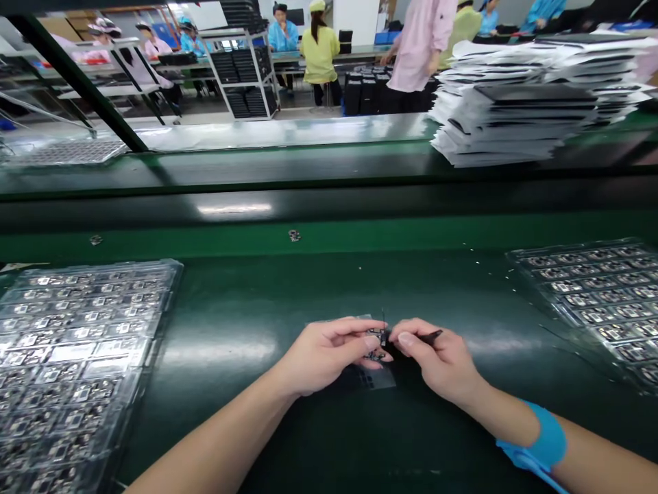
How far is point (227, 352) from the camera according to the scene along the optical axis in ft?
1.02

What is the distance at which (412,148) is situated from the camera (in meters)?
0.80

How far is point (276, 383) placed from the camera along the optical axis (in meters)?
0.22

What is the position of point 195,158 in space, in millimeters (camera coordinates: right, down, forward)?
(-482, -422, 771)

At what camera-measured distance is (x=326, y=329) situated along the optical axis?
0.24 m

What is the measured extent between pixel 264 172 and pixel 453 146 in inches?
22.71

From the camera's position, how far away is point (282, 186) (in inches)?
25.88

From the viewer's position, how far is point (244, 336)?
1.077 feet

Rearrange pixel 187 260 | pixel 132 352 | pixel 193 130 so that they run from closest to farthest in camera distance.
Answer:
1. pixel 132 352
2. pixel 187 260
3. pixel 193 130

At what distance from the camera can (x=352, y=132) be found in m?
2.69

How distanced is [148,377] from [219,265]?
238mm

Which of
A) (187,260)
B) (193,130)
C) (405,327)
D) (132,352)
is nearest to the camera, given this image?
(405,327)

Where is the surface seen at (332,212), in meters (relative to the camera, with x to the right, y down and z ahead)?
(0.009, -0.116, 0.563)

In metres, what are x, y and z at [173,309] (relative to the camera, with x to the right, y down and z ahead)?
(-0.267, 0.142, 0.360)

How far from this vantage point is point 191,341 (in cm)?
32.6

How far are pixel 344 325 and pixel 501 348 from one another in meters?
0.25

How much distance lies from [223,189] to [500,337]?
76.7cm

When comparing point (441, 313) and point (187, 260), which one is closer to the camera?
point (441, 313)

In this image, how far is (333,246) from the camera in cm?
46.7

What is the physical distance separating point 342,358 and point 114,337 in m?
0.36

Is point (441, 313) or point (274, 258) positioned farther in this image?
point (274, 258)

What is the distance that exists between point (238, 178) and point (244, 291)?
0.50m
